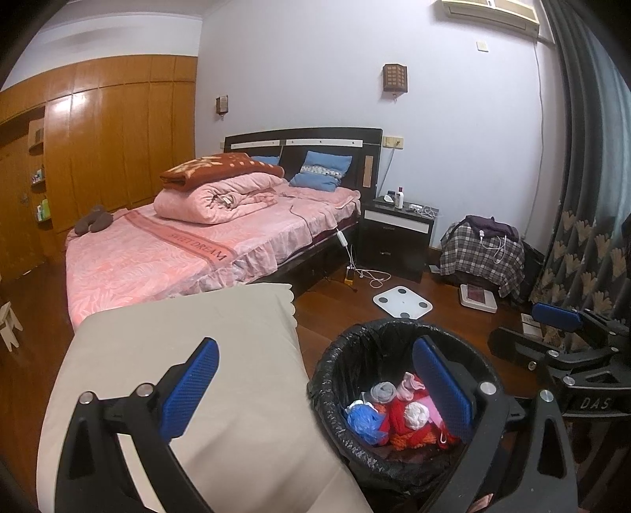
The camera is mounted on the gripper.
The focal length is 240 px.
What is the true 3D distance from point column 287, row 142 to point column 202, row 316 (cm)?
approx. 205.0 cm

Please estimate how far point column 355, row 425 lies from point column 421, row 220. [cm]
approx. 133.8 cm

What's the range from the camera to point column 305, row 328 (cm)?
approx. 119.3 cm

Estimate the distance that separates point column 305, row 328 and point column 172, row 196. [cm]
approx. 105.7 cm

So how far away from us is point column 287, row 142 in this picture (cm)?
approx. 206.5 cm

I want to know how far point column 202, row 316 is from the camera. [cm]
approx. 48.5 cm

